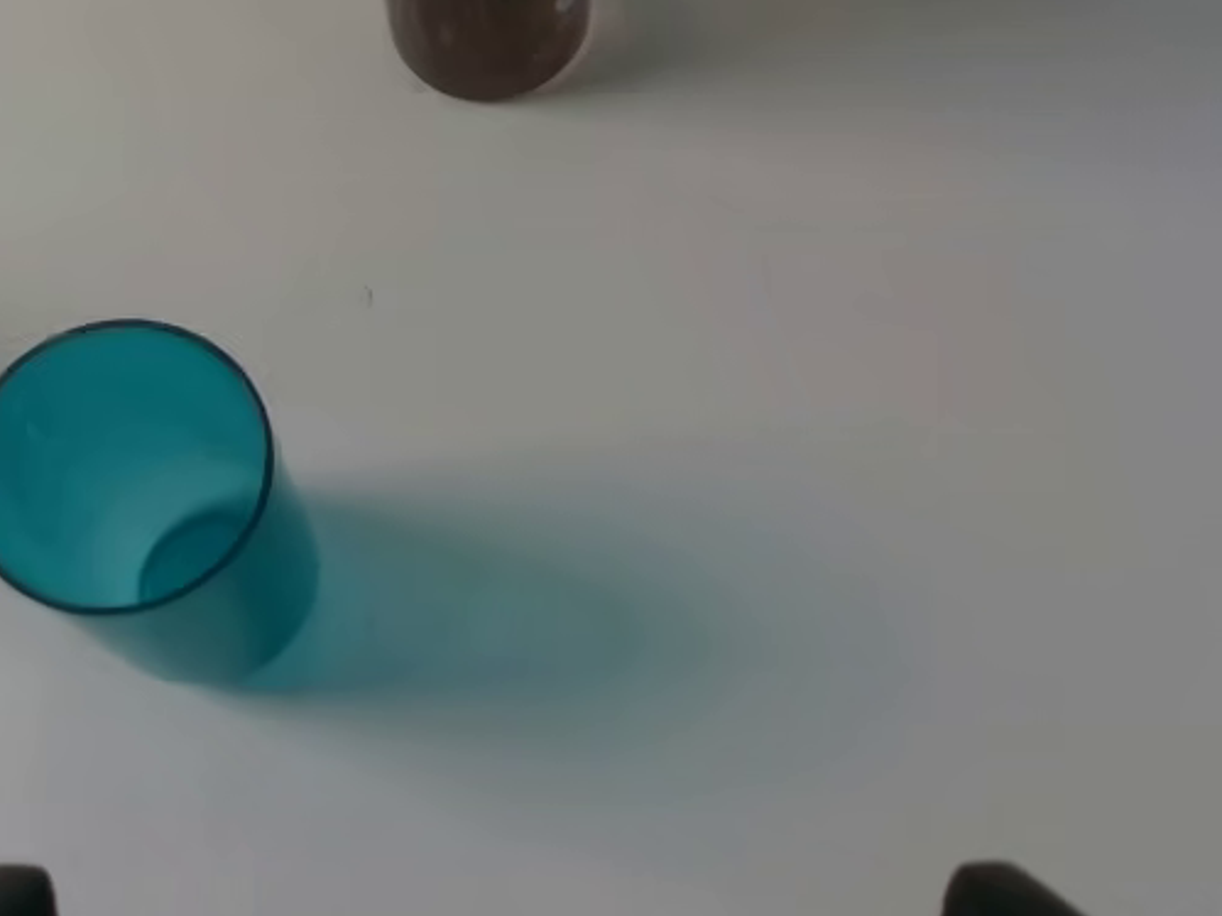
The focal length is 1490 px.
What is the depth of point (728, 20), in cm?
47.4
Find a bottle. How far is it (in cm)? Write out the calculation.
Position in the image: (491, 15)
Opposite edges: (390, 20), (588, 20)
Size in the image = 588 − 390 = 198 px
Real size ≈ 6.1 cm
Depth = focal length × real size ÷ size in the image = 1490 × 6.1 ÷ 198 = 45.9 cm
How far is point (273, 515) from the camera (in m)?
0.335
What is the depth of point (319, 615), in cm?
41.3
